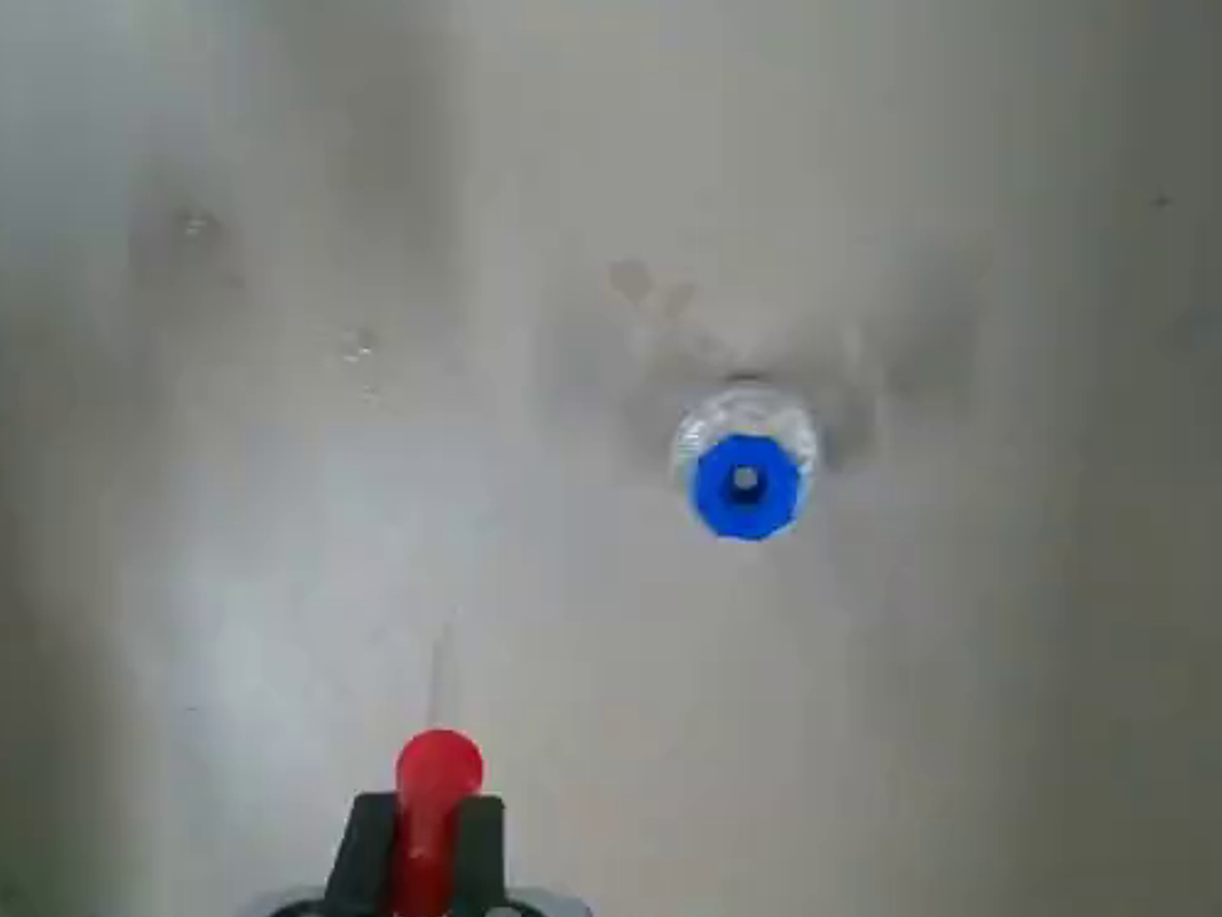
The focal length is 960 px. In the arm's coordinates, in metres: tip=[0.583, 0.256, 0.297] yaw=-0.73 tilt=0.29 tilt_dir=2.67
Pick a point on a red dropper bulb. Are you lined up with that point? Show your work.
Red dropper bulb: at (431, 792)
Where the gripper would land: (648, 510)
Gap right in the image: about 0.001 m
Gap up in the image: about 0.011 m, ignoring height (the point only appears below the landing spot because of the viewpoint)
Image right, in the arm's axes = (cos(yaw), sin(yaw)) = (cos(-0.73), sin(-0.73)) = (0.745, -0.667)
Image up, in the arm's axes = (-sin(yaw), cos(yaw)) = (0.667, 0.745)
Move = gap right * image right + gap up * image up = 0.001 * (0.745, -0.667) + 0.011 * (0.667, 0.745) = (0.008, 0.008) m
Target = tip + move = (0.583, 0.256) + (0.008, 0.008) = (0.591, 0.264) m
Length of the move = sqrt(0.008^2 + 0.008^2) = 0.011 m
Lined up (within 0.02 m)? 0.011 < 0.02, so yes
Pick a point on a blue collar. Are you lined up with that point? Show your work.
Blue collar: at (746, 478)
Where the gripper would land: (648, 510)
Gap right in the image: about 0.043 m
Gap up in the image: about 0.031 m
Image right, in the arm's axes = (cos(yaw), sin(yaw)) = (cos(-0.73), sin(-0.73)) = (0.745, -0.667)
Image up, in the arm's axes = (-sin(yaw), cos(yaw)) = (0.667, 0.745)
Move = gap right * image right + gap up * image up = 0.043 * (0.745, -0.667) + 0.031 * (0.667, 0.745) = (0.053, -0.006) m
Target = tip + move = (0.583, 0.256) + (0.053, -0.006) = (0.636, 0.250) m
Length of the move = sqrt(0.053^2 + (-0.006)^2) = 0.053 m
Lined up (within 0.02 m)? 0.053 >= 0.02, so no
